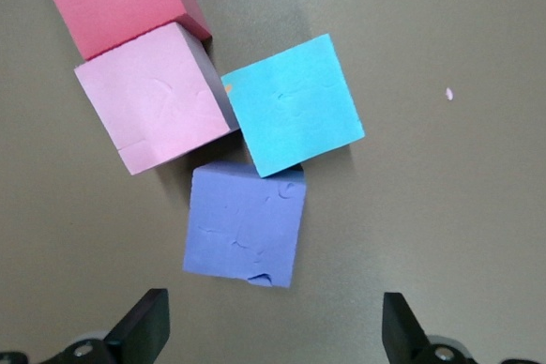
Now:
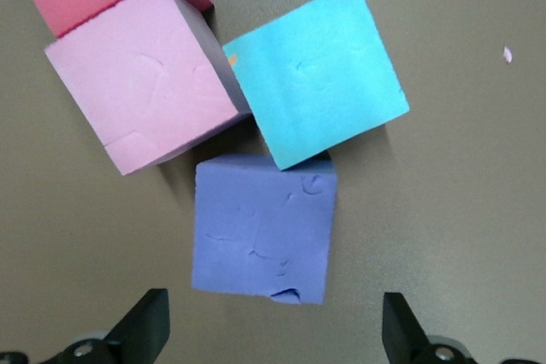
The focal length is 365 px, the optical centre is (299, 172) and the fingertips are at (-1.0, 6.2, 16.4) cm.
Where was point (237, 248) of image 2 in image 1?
[223, 239]
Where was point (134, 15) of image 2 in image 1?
[151, 47]
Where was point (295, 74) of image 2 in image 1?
[276, 103]
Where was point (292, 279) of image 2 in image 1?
[265, 266]
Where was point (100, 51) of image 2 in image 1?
[121, 73]
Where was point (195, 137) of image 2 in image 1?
[194, 147]
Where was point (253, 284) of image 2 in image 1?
[234, 269]
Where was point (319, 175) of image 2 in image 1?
[292, 183]
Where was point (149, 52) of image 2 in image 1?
[161, 77]
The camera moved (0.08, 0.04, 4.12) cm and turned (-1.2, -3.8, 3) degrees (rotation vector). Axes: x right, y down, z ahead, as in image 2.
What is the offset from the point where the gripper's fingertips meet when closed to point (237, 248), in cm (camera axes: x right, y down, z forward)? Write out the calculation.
In image 1: (223, 239)
Lens distortion: small, but there's too little parallax to triangulate reliably
Depth by eye: about 16.6 cm
Right of the camera = (x - centre x) * depth / focal length = (237 - 299) * 16.6 / 365 = -2.8 cm
Down from the camera = (y - centre y) * depth / focal length = (248 - 172) * 16.6 / 365 = 3.5 cm
From the fingertips = (right, down, depth) - fingertips = (-2.8, 3.5, 16.6) - (-1.0, 6.2, 16.4) = (-1.8, -2.7, 0.2) cm
Between the fingers? no
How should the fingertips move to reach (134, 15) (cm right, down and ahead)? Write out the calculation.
In image 1: (151, 47)
Lens distortion: small
Without the rotation = (151, 47) rotated by (1.2, 3.8, -3) degrees = (171, 49)
Shift in x = 171 - 134 = 37 px
Pixels from centre = 171 - 299 = -128 px
Depth = (focal length * move right - pixels from centre * move ahead) / shift = (365 * 0.08 - (-128) * 4.12) / 37 = (29.2 - (-527.36)) / 37 = 556.56 / 37 = 15.0 cm
Right of the camera = (x - centre x) * depth / focal length = (134 - 299) * 15.0 / 365 = -6.8 cm
Down from the camera = (y - centre y) * depth / focal length = (15 - 172) * 15.0 / 365 = -6.5 cm
From the fingertips = (right, down, depth) - fingertips = (-6.8, -6.5, 15.0) - (-1.0, 6.2, 16.4) = (-5.8, -12.7, -1.4) cm
Between the fingers? no
